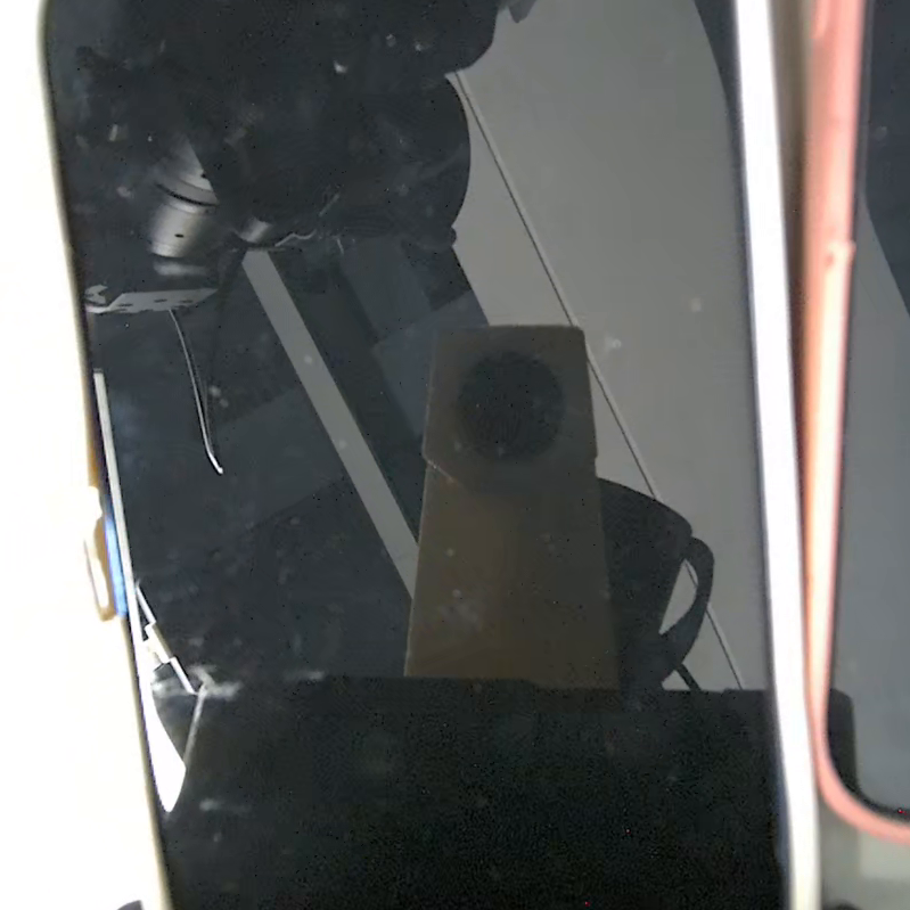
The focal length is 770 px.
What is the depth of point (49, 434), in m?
0.09
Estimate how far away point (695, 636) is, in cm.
8.6
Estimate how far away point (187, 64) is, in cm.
8.6
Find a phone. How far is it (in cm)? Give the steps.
Location: (412, 101)
Opposite edges: (107, 561), (796, 516)
Span in pixels = sqrt((796 - 107)^2 + (561 - 516)^2) = 690 px
Real span: about 7.9 cm
Distance = focal length * real span / span in pixels = 770 * 7.9 / 690 = 8.8 cm
